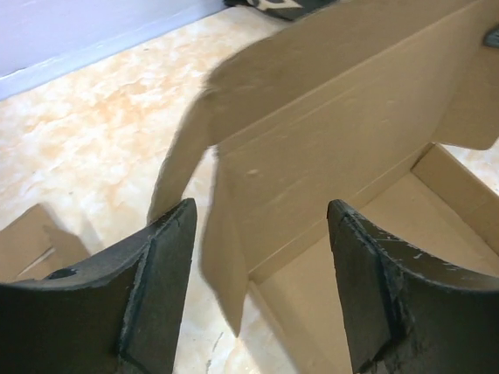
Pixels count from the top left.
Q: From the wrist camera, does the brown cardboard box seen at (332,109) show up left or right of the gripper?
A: In this image, the brown cardboard box seen at (332,109) sits on the gripper's right.
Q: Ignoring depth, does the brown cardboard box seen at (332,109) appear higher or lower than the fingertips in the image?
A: The brown cardboard box seen at (332,109) is higher in the image.
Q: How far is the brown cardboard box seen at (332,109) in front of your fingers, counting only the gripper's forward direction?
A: Counting only the direction the gripper points, the brown cardboard box seen at (332,109) is ahead of the jaw tips by 7.4 cm.
